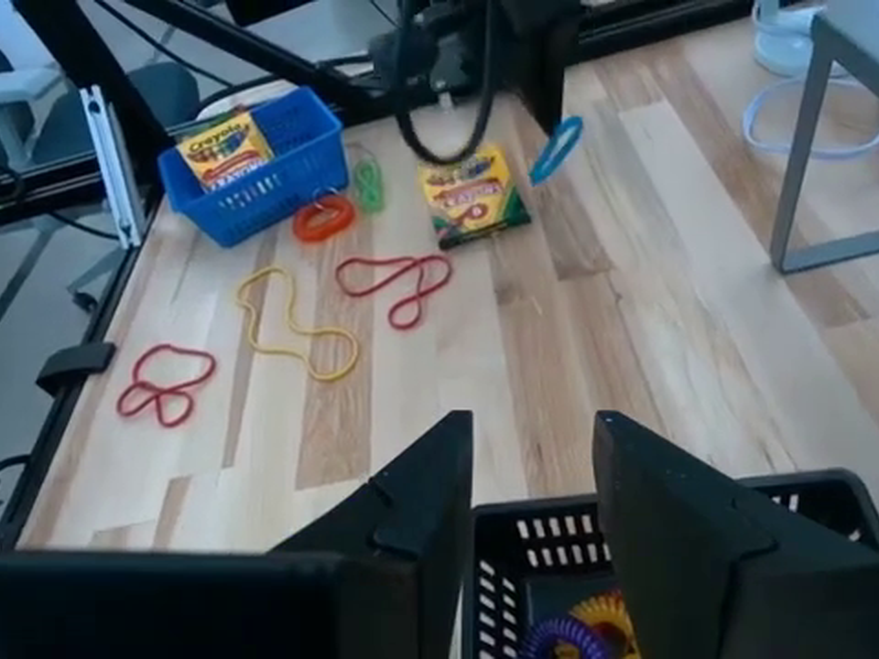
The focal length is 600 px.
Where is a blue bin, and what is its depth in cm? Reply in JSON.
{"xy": [233, 211], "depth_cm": 49.4}
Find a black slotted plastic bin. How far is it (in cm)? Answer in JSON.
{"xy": [539, 568], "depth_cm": 27.4}
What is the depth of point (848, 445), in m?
0.29
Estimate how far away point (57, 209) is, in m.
0.65
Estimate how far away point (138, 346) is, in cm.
46.2
